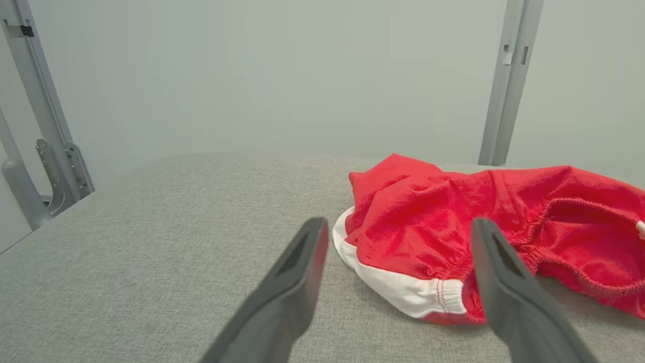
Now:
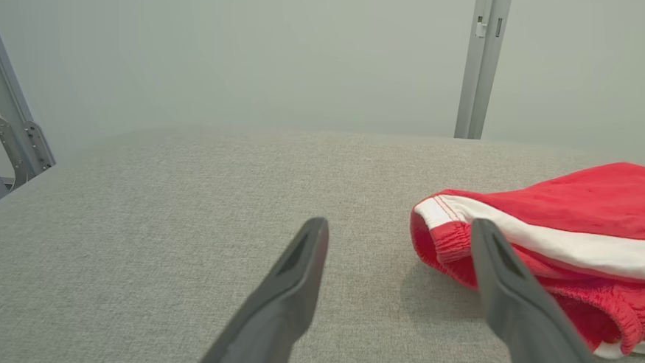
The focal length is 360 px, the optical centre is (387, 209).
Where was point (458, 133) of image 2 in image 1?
[482, 160]
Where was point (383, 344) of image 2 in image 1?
out of view
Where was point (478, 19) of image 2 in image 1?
[504, 47]
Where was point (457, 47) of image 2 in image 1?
[483, 75]
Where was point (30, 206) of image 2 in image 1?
[78, 232]
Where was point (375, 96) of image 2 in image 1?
[401, 122]
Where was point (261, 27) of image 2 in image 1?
[292, 56]
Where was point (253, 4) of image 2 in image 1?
[286, 35]
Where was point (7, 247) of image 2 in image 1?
[56, 272]
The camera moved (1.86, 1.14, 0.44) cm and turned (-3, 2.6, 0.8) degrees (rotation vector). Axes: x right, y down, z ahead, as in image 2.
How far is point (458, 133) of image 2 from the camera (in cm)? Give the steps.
Match in image 1: (482, 160)
Lens distortion: small
Without the rotation = (482, 160) rotated by (3, -2.6, -0.8) degrees = (465, 140)
Parallax in x = 465 - 458 = 7 px, too small to triangulate
Depth ≈ 83.5 cm
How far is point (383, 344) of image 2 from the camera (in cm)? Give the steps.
Match in image 1: out of view, so can't triangulate
Depth ≈ 22.1 cm
